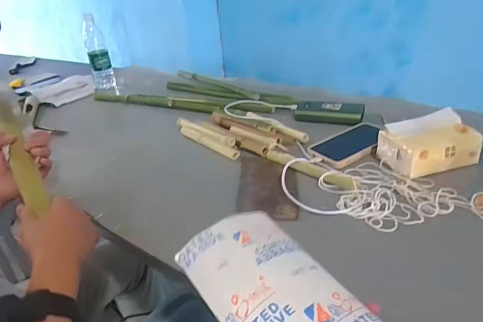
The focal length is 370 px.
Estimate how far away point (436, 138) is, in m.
0.57
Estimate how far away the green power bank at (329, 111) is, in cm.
81.0
